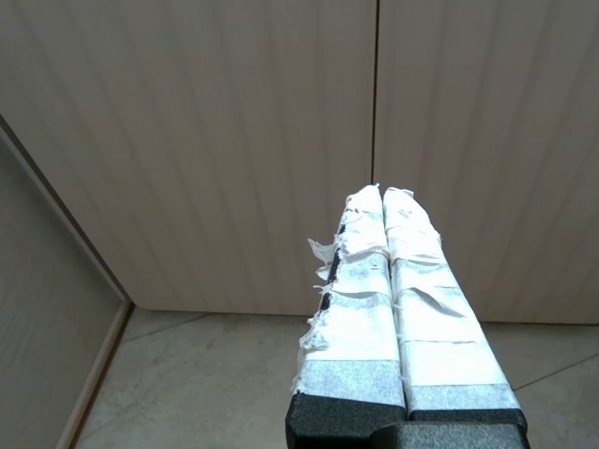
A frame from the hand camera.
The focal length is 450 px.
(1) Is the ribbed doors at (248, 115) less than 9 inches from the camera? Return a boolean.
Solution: false
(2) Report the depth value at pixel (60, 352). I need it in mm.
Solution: 725 millimeters
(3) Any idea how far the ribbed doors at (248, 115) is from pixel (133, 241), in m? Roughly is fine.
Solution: 0.31 meters
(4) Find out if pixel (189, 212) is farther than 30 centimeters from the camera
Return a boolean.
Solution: true
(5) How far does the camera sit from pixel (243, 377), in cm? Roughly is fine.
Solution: 80 centimeters
